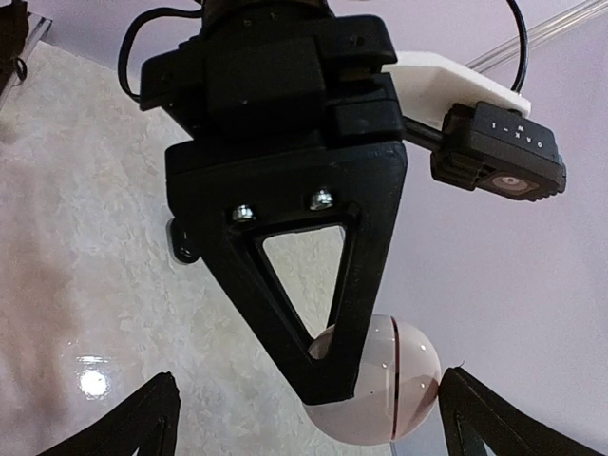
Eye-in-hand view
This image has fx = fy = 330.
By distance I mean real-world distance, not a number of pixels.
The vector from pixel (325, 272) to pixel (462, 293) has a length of 11.2 inches.
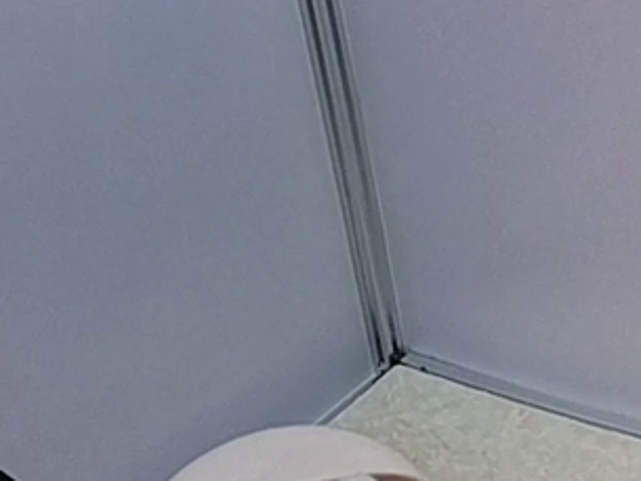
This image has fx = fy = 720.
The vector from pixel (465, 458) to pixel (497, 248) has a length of 8.4 inches.
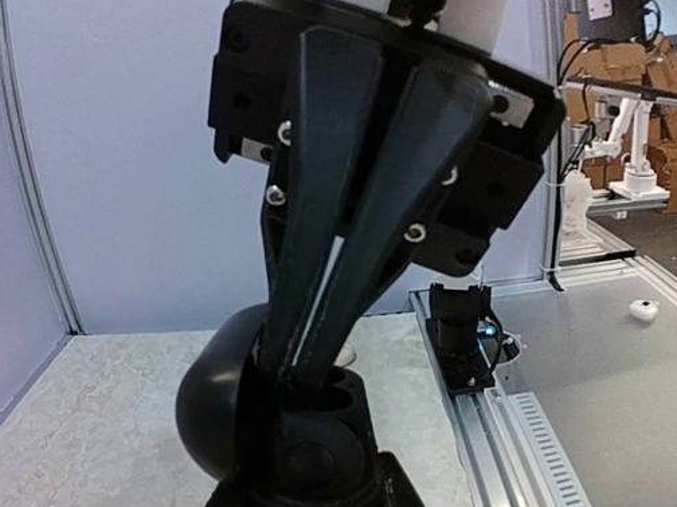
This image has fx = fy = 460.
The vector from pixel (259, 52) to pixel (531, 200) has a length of 32.0 inches.
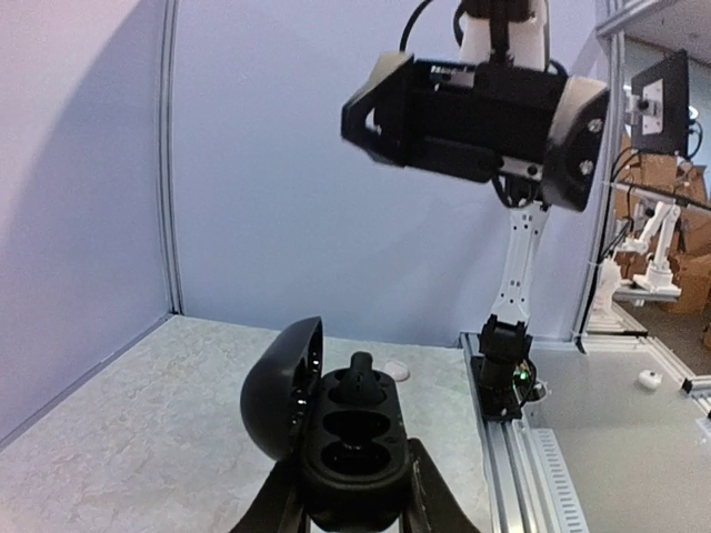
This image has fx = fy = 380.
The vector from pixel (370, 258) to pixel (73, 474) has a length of 27.5 inches.
